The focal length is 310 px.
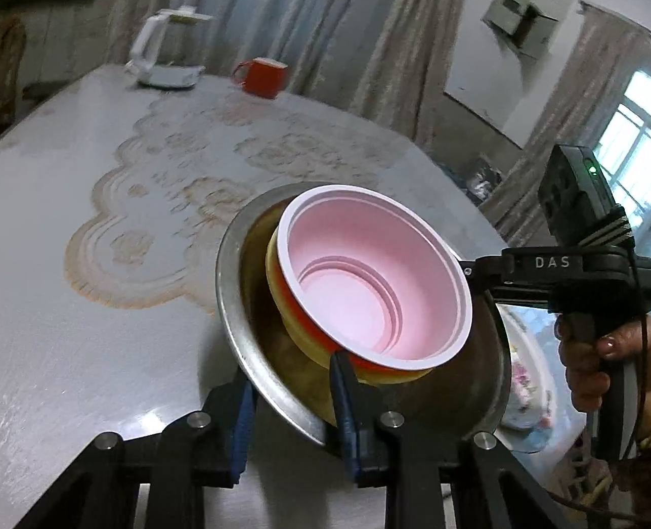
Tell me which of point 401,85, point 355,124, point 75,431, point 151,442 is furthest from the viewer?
point 401,85

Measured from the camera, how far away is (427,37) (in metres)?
1.46

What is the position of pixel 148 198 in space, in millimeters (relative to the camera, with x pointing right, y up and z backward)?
(-173, 67, -267)

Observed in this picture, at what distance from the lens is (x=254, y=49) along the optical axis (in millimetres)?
1462

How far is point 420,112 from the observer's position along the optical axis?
1.74 meters

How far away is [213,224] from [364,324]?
0.18m

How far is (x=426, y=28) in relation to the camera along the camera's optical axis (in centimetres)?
141.2

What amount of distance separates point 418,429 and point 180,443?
65 mm

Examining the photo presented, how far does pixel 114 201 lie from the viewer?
24.4 centimetres

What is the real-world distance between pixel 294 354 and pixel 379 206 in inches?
4.33

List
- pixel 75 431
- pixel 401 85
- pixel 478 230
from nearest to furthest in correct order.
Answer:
pixel 75 431
pixel 478 230
pixel 401 85

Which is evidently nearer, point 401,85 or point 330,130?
point 330,130

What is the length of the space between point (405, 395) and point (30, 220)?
33.2 cm

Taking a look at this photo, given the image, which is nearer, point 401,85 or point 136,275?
point 136,275

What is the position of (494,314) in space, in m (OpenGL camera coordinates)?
(0.121, -0.034, -0.197)

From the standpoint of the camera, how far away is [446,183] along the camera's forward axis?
76.8 centimetres

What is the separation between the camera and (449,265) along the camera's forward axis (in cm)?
18.4

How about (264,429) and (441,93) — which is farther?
(441,93)

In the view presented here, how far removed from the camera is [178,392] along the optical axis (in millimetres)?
162

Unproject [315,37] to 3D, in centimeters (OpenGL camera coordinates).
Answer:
(-2.1, 134.3, -148.4)

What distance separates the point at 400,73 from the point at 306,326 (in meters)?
1.95

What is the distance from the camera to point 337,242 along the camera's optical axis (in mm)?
200

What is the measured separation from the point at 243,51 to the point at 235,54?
47mm
